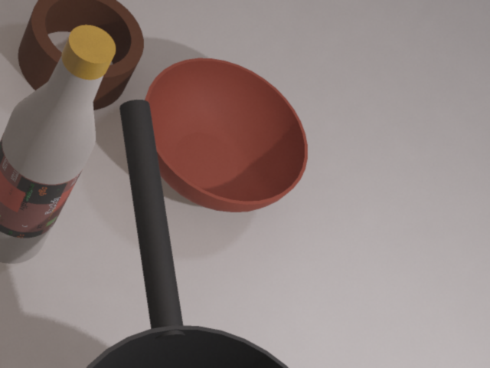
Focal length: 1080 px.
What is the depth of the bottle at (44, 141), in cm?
72.0
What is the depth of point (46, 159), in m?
0.718
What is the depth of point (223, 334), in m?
0.731
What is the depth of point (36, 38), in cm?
89.4
